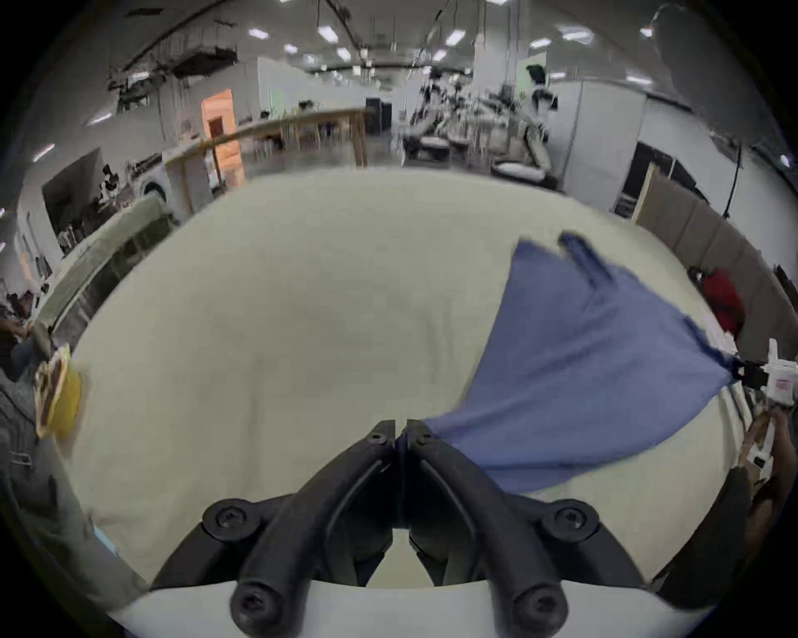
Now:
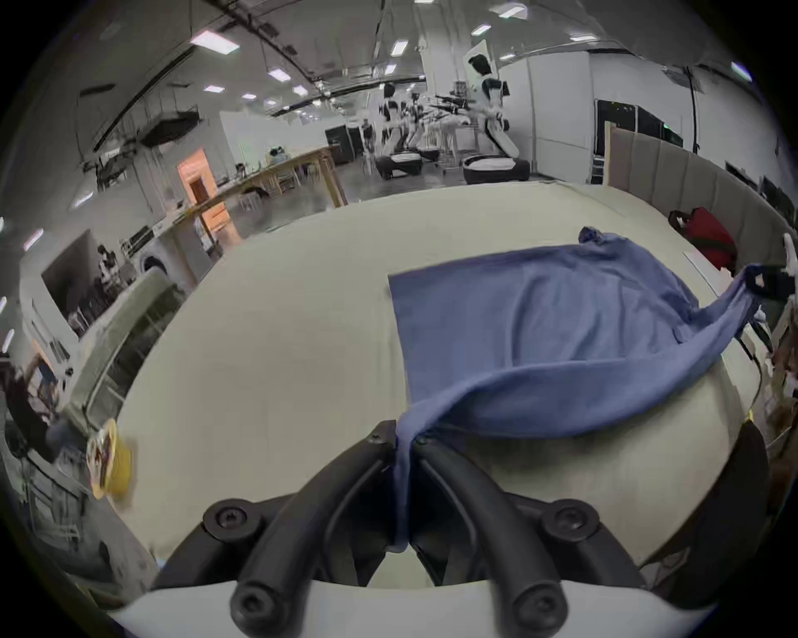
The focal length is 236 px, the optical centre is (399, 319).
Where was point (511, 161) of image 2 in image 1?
[541, 173]
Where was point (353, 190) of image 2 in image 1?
[374, 160]
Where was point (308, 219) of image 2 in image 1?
[327, 173]
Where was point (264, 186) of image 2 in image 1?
[283, 137]
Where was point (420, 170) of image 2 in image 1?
[446, 158]
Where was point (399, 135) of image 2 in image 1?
[434, 119]
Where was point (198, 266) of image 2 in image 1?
[198, 198]
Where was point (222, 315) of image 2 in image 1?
[215, 247]
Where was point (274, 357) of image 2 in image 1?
[271, 303]
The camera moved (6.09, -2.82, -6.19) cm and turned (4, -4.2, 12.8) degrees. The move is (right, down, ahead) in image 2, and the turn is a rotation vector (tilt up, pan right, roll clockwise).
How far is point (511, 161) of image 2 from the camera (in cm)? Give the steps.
Match in image 1: (541, 173)
Lens distortion: too large to triangulate
Depth by eye: about 188.0 cm
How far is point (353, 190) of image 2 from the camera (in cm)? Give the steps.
Match in image 1: (374, 160)
Lens distortion: too large to triangulate
Depth by eye: about 326.9 cm
